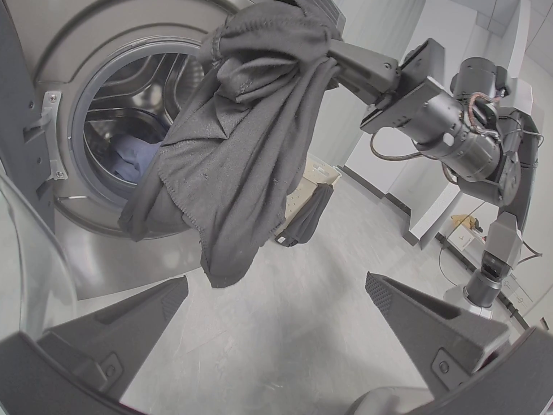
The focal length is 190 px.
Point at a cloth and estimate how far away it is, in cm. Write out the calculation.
Pixel: (300, 230)
Opposite edges: (287, 246), (332, 186)
Span in pixels = sqrt((332 - 287)^2 + (246 - 186)^2) = 75 px
True span: about 33.6 cm
Depth = focal length * true span / span in pixels = 190 * 33.6 / 75 = 85.1 cm
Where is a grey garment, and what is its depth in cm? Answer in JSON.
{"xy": [247, 156], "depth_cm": 14.3}
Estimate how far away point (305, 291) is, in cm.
70.3
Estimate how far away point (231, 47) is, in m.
0.101
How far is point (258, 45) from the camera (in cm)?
9.8
